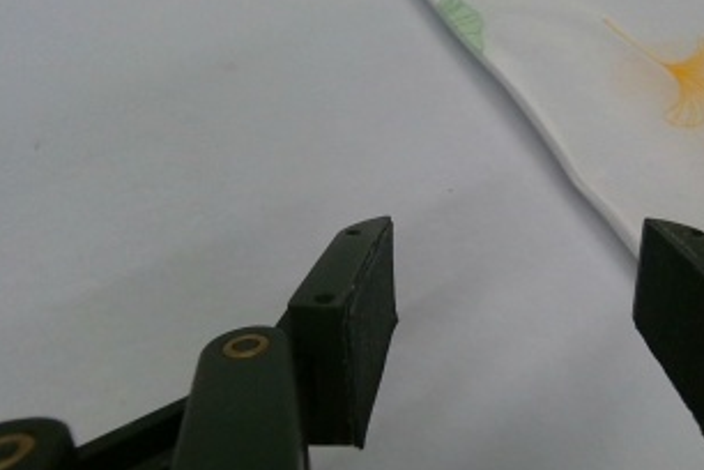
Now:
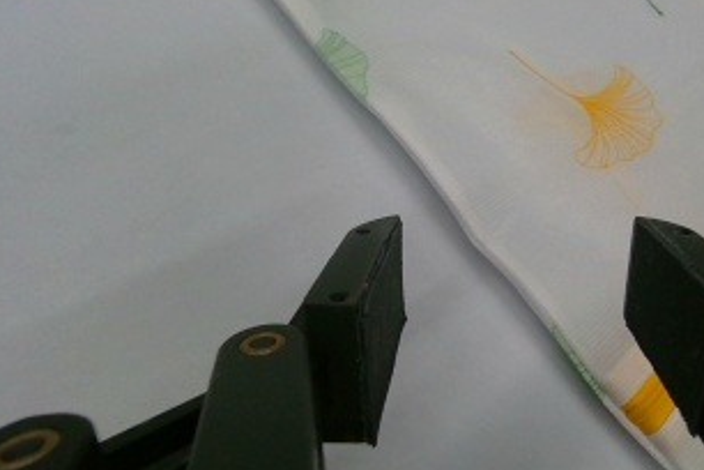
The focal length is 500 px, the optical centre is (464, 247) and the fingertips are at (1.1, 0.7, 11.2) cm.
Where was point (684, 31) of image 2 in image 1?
out of view
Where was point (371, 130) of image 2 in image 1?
[485, 82]
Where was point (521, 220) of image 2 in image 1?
[617, 168]
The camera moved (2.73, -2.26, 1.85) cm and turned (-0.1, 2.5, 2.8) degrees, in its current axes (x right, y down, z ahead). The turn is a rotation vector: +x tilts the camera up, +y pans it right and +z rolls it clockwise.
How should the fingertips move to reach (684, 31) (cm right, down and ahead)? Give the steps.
Same point in image 1: out of view, so can't triangulate
Depth: about 21.5 cm
Right of the camera = (x - centre x) * depth / focal length = (684 - 464) * 21.5 / 500 = 9.5 cm
Down from the camera = (y - centre y) * depth / focal length = (31 - 247) * 21.5 / 500 = -9.3 cm
From the fingertips = (right, down, depth) - fingertips = (9.5, -9.3, 21.5) - (1.1, 0.7, 11.2) = (8.4, -10.0, 10.3) cm
Between the fingers? no
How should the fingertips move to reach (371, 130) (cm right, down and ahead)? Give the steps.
Same point in image 1: (485, 82)
Lens distortion: small
Without the rotation = (485, 82) rotated by (0.1, -2.5, -2.8) degrees = (455, 81)
Disparity in x = 455 - 371 = 84 px
Pixels from centre = 455 - 464 = -9 px
Depth = (focal length * move right - pixels from centre * move ahead) / disparity = (500 * 2.73 - (-9) * 1.85) / 84 = (1365 - (-16.65)) / 84 = 1381.65 / 84 = 16.4 cm
Right of the camera = (x - centre x) * depth / focal length = (371 - 464) * 16.4 / 500 = -3.1 cm
Down from the camera = (y - centre y) * depth / focal length = (130 - 247) * 16.4 / 500 = -3.8 cm
From the fingertips = (right, down, depth) - fingertips = (-3.1, -3.8, 16.4) - (1.1, 0.7, 11.2) = (-4.2, -4.5, 5.2) cm
Between the fingers? no
